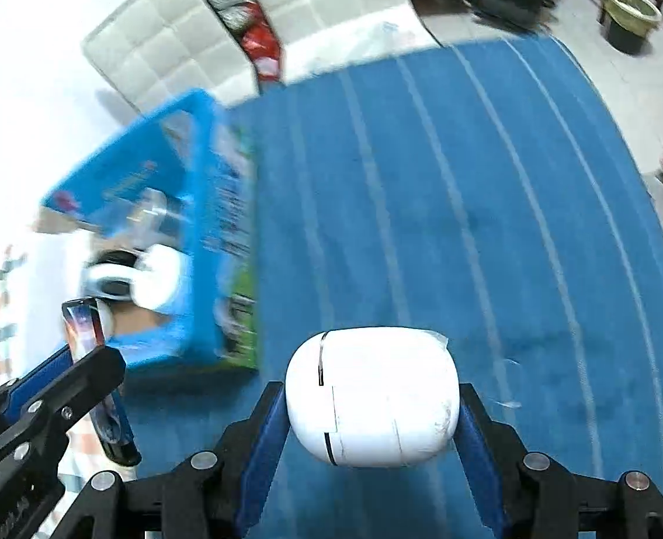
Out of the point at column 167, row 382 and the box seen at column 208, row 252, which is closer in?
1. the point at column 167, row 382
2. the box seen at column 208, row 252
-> 2
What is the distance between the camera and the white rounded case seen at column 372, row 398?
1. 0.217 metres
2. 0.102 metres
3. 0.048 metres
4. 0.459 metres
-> 2
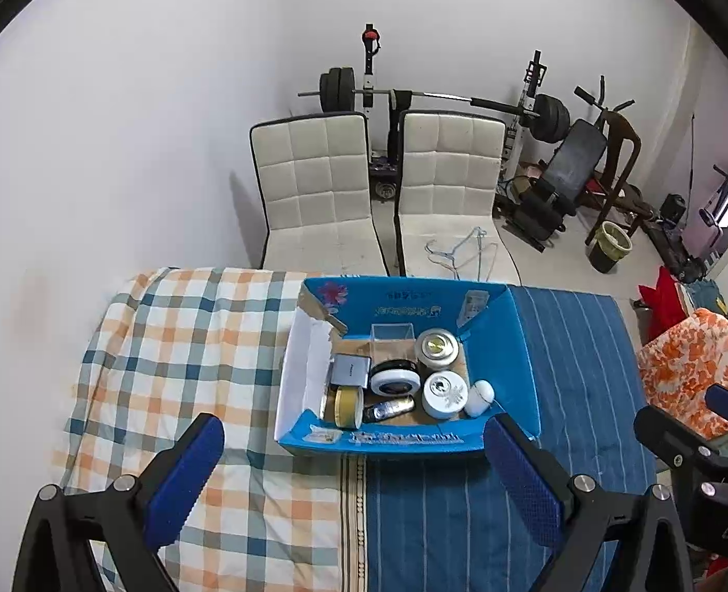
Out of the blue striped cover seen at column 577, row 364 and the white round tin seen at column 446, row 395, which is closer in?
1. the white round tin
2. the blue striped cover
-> 1
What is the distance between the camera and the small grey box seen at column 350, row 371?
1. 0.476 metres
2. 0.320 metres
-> 1
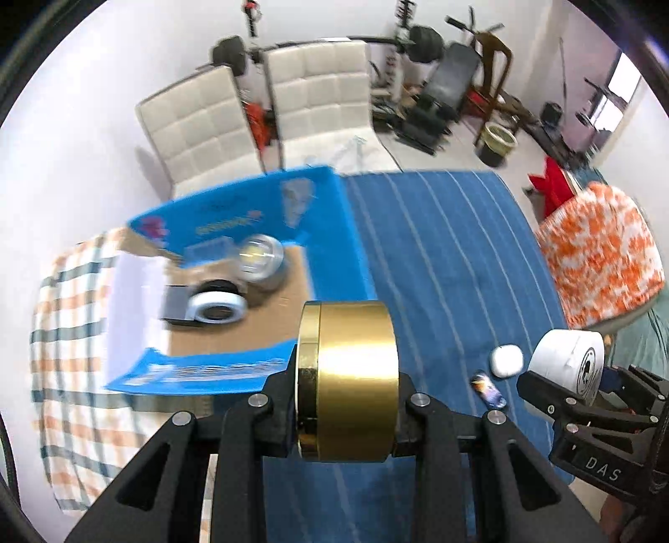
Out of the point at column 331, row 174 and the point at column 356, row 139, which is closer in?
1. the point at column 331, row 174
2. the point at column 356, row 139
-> 1
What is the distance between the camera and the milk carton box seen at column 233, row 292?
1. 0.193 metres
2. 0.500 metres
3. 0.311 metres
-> 3
